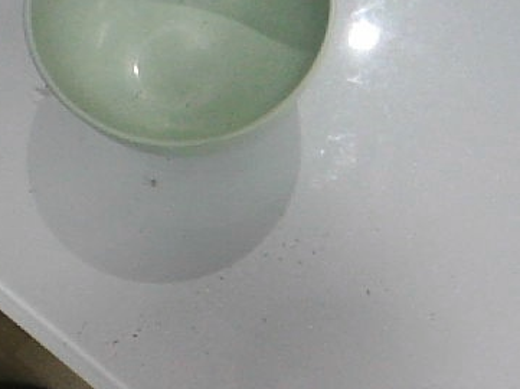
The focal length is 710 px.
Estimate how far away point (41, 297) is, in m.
0.341
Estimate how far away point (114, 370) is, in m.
0.332
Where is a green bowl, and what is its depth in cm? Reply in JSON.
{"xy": [172, 35], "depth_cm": 37.6}
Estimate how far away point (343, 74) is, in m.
0.370
